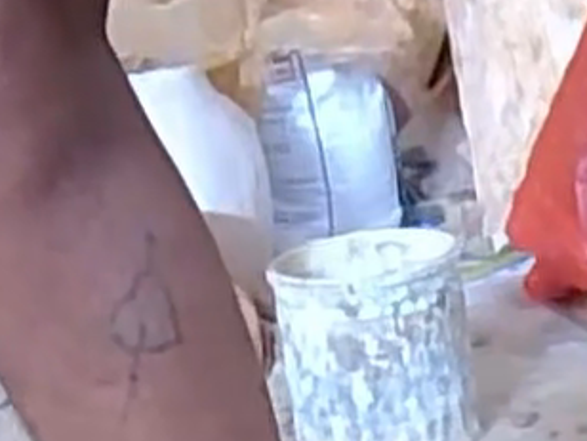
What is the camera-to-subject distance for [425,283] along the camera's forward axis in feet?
3.91

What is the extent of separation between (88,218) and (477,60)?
1463 millimetres

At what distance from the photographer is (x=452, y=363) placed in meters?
1.21

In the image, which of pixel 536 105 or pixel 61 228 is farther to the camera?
pixel 536 105

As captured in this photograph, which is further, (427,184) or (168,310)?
(427,184)

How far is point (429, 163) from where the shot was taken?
217.3cm

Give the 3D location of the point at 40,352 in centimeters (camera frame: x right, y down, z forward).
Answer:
(-9.9, 5.2, 53.9)

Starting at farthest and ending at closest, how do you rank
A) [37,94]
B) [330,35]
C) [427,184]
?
[427,184] > [330,35] > [37,94]

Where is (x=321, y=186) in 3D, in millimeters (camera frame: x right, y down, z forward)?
(40, -49, 1954)

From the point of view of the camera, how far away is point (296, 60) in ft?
6.06

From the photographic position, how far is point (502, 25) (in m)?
1.91

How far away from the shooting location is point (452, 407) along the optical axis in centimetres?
121.0

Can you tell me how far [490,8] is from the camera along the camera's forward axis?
6.313 ft

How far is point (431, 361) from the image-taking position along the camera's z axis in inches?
47.17

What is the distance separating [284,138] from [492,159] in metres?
0.29

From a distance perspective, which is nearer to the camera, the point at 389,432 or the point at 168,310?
the point at 168,310

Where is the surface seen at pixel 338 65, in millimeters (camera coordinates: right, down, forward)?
(61, -211, 1871)

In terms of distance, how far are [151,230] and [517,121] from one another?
1377 mm

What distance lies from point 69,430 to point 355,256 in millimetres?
797

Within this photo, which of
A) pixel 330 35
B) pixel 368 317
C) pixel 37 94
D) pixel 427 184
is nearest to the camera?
pixel 37 94

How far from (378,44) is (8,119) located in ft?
4.40

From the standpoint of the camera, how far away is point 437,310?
1198 millimetres

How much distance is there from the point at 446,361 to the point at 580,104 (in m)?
0.40
